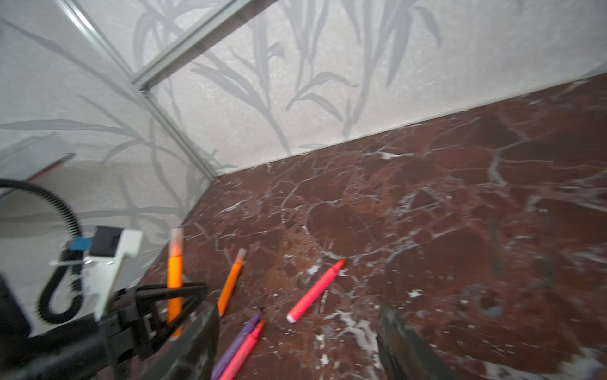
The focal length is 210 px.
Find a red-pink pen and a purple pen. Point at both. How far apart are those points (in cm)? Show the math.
Red-pink pen: pixel (313, 294), depth ≈ 33.1 cm
Purple pen: pixel (220, 367), depth ≈ 31.7 cm
Difference in the image plane ≈ 16.8 cm
Depth difference = 33.1 − 31.7 = 1.4 cm
Distance = √(difference in the image plane² + depth difference²) = √(16.8² + 1.4²) = 16.9 cm
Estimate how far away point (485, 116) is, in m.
0.43
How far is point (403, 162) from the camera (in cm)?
44.9
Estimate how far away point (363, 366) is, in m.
0.25
